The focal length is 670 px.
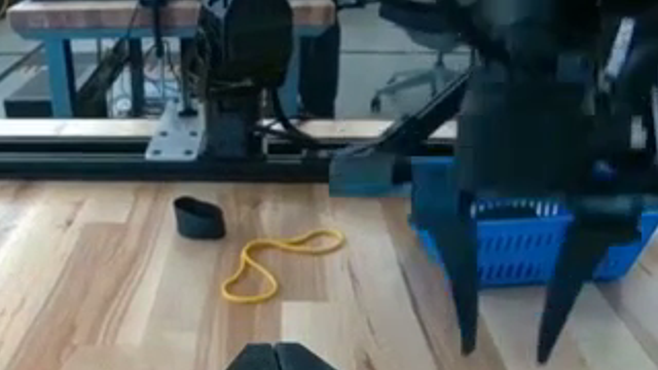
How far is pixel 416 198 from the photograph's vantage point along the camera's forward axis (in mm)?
342

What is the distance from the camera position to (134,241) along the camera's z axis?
517 mm

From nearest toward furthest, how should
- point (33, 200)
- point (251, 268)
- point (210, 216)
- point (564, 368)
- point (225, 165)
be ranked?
point (564, 368)
point (251, 268)
point (210, 216)
point (33, 200)
point (225, 165)

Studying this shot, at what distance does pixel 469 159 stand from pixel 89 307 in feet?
0.884

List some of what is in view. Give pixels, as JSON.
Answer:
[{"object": "small black band", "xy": [200, 214]}]

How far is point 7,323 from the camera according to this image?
0.405 m

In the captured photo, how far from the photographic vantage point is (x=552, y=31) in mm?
312

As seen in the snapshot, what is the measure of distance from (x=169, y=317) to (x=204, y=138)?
0.275m

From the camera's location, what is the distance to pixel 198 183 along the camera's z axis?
624 mm

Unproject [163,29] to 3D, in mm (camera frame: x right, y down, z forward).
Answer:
(-387, -360, 1553)

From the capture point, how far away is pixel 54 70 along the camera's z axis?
1.619 meters

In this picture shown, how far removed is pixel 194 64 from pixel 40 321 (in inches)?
11.61

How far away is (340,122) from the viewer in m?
0.775

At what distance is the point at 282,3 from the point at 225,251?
22.1cm

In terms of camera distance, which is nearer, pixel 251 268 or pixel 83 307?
pixel 83 307

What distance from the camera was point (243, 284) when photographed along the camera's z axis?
46.8 centimetres

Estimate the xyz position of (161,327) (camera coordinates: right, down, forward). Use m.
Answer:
(-0.108, 0.092, 0.414)

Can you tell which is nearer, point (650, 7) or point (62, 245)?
point (650, 7)
